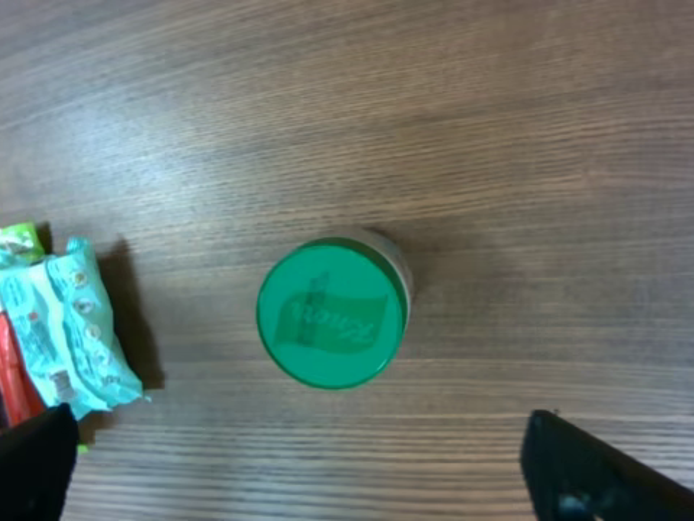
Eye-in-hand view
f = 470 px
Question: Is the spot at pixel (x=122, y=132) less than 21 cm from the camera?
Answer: no

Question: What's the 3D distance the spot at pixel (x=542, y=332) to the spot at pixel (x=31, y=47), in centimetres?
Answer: 37.9 cm

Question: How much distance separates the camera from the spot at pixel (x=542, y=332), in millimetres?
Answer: 270 mm

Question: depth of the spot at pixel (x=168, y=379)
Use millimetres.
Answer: 319 mm

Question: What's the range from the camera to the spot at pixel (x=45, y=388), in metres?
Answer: 0.308 m

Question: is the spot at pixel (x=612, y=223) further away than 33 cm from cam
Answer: no

